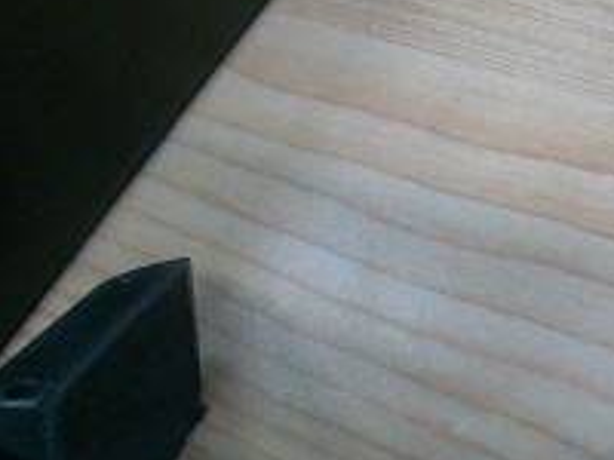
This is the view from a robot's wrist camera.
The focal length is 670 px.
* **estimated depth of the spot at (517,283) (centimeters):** 10.7
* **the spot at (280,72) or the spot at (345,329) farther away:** spot at (280,72)
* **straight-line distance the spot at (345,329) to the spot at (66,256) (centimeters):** 4.8
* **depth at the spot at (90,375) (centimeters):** 6.8
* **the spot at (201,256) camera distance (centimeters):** 11.8
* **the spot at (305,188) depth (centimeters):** 12.2
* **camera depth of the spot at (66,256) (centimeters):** 11.6
